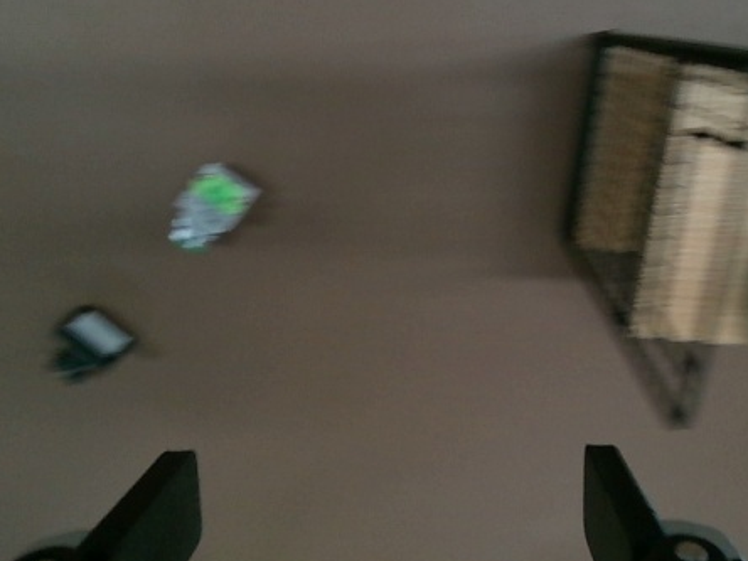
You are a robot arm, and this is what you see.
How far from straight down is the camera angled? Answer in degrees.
24 deg
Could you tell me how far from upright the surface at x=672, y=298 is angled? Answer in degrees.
76 deg
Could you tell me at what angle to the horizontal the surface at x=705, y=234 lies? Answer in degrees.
9 deg
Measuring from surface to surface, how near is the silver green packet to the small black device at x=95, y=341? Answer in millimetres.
101 mm
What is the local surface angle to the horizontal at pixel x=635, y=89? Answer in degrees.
72 deg
